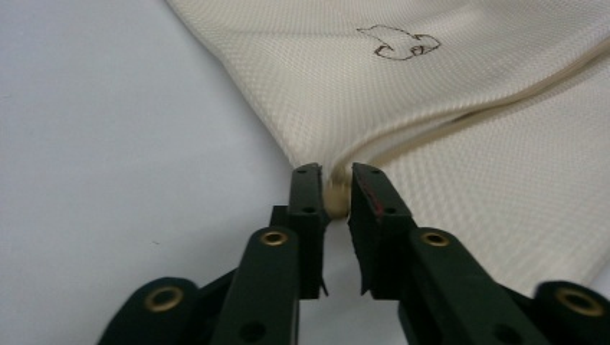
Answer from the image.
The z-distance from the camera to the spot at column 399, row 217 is 7.4 centimetres.
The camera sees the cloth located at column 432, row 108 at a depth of 16.5 centimetres.
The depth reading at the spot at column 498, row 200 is 14.3 centimetres.
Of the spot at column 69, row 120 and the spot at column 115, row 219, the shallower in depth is the spot at column 115, row 219.
